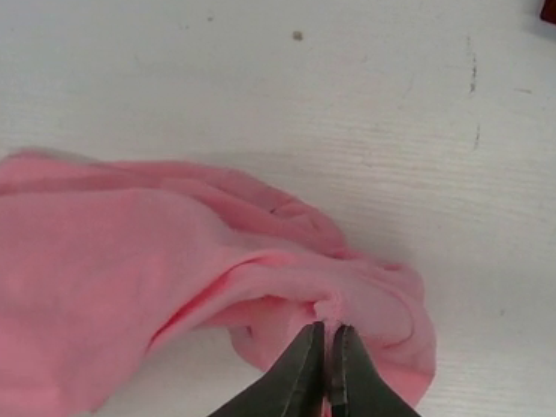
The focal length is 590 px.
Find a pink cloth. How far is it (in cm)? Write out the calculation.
Position in the image: (33, 272)
Endpoints: (98, 405), (179, 162)
Size in the image = √((179 − 98)² + (405 − 162)²) = 256 px
Actual size ≈ 16.2 cm
Distance from the camera = focal length × actual size / size in the image = 590 × 16.2 / 256 = 37.3 cm
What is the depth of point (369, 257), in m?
0.378
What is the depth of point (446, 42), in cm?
35.9
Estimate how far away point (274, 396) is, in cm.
9.6
